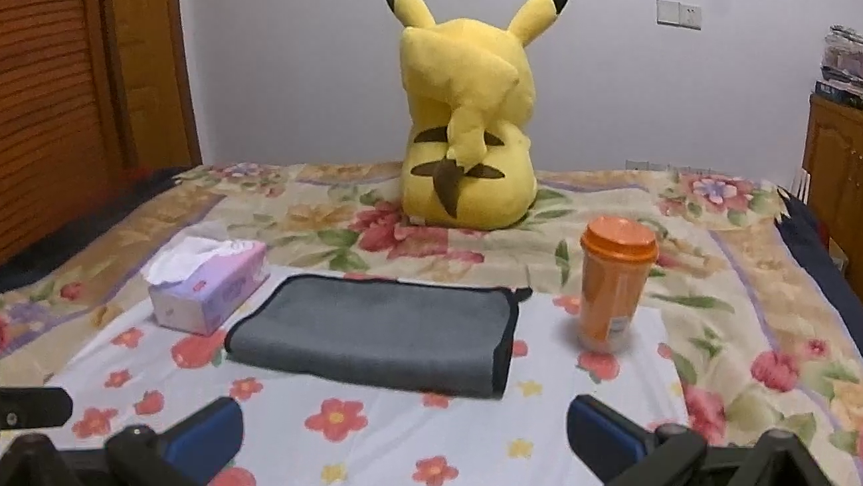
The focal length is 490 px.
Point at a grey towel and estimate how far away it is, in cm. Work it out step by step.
Position in the image: (370, 332)
Endpoints: (235, 325), (511, 343)
Span in the image = sqrt((511 - 235)^2 + (343 - 325)^2) = 277 px
Actual span ≈ 30.2 cm
Distance = focal length * actual span / span in the image = 490 * 30.2 / 277 = 53.4 cm
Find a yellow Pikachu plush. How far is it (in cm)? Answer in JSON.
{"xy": [466, 72], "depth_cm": 69.5}
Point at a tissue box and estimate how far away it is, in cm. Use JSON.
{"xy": [200, 302], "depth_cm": 53.1}
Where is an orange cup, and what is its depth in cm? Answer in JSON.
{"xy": [621, 252], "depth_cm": 43.9}
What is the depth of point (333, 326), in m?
0.54
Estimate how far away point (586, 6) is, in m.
1.42
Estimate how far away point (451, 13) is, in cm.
155.2
